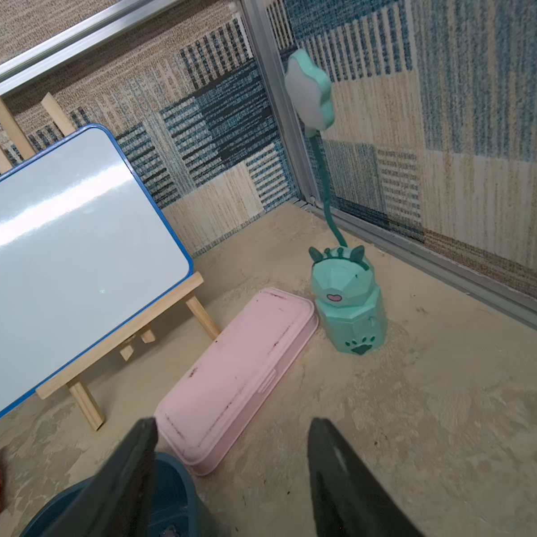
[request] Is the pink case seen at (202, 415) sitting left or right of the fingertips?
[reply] left
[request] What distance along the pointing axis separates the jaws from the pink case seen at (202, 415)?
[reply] about 14.1 centimeters
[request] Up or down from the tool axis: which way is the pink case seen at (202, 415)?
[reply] down
